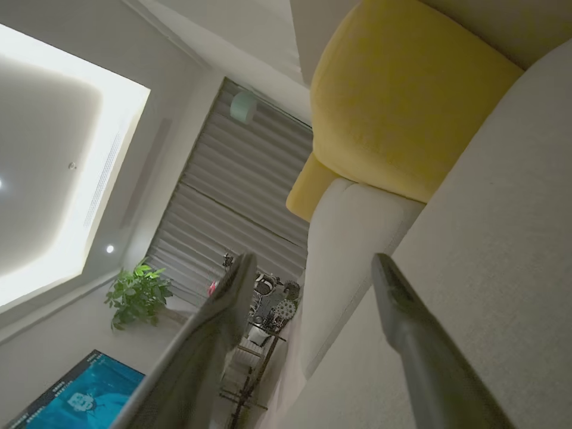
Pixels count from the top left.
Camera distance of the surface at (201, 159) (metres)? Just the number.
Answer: 4.003
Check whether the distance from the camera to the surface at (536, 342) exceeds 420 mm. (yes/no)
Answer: no
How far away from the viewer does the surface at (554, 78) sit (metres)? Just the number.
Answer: 0.327
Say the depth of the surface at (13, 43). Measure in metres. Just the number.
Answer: 1.830
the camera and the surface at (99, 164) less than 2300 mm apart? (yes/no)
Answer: no
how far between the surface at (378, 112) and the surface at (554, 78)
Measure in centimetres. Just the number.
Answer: 28.6
